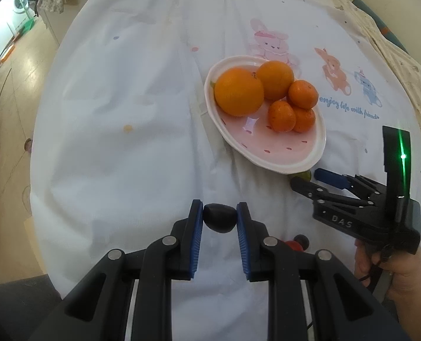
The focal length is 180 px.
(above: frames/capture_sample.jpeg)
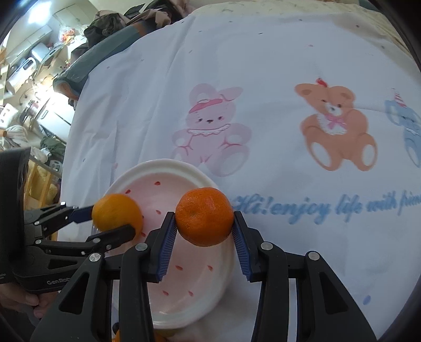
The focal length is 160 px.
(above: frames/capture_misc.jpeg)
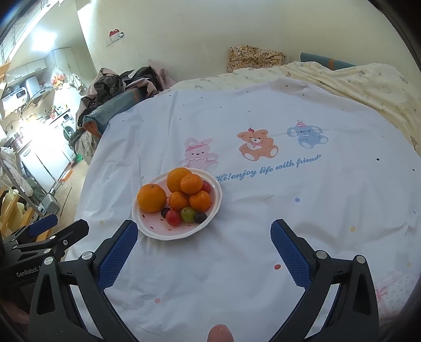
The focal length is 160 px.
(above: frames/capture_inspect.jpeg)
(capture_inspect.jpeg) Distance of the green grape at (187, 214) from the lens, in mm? 296 mm
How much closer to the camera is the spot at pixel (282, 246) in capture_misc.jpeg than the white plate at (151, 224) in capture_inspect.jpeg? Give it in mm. 194 mm
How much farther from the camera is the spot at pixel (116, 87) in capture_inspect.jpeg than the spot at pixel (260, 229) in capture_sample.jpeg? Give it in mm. 632 mm
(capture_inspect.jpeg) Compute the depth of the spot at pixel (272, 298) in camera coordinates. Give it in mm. 161 mm
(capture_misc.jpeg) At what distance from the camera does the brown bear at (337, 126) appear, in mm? 131 mm
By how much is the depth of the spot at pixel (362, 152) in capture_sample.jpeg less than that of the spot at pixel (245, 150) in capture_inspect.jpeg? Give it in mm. 145 mm
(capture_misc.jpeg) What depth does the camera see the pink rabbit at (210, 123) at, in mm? 208 mm
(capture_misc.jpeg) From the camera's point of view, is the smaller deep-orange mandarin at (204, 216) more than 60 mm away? yep
